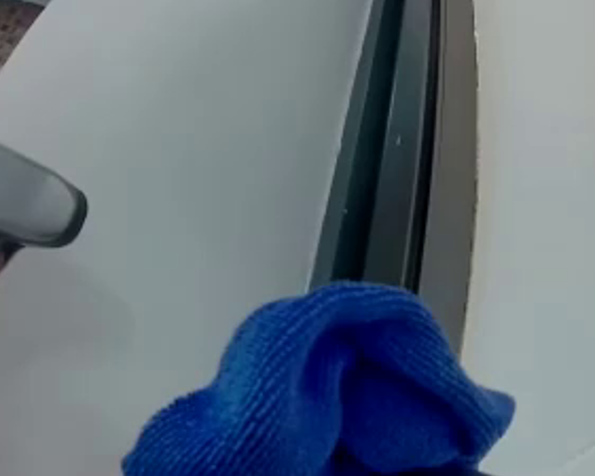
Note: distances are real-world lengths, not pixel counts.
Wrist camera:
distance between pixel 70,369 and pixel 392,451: 8.8 in.
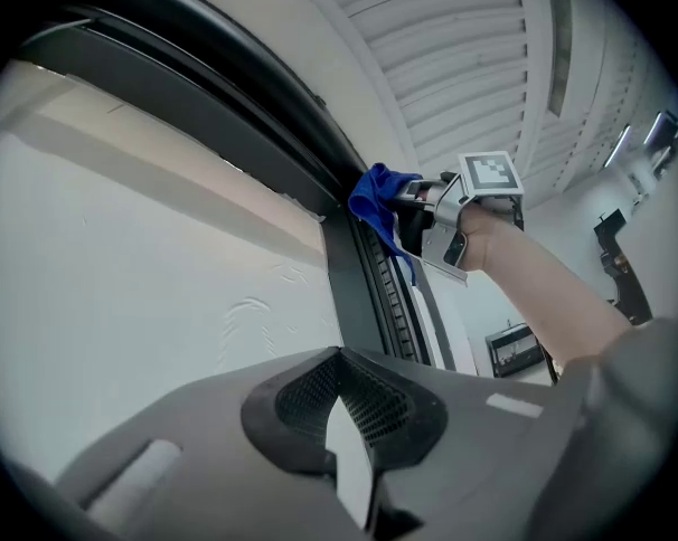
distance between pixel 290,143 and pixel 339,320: 8.8 in.
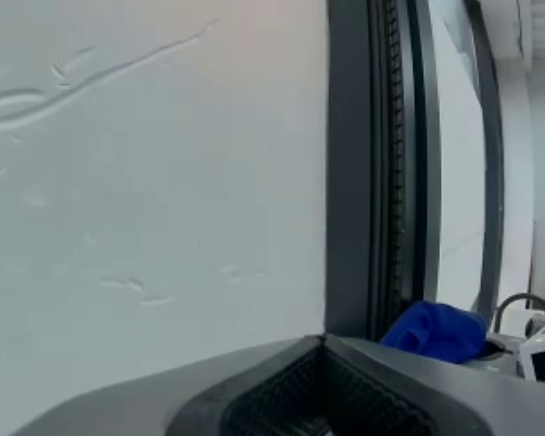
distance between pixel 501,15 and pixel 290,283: 100.6 in.
